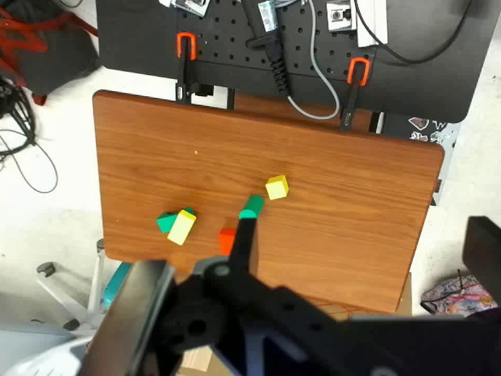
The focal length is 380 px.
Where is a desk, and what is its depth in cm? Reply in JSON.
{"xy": [340, 239], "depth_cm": 69.2}
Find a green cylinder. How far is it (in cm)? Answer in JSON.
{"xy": [252, 205], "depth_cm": 65.3}
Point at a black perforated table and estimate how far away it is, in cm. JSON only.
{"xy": [299, 51], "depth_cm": 57.5}
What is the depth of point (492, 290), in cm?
14.0
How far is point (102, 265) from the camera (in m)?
1.79
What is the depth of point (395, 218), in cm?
65.8
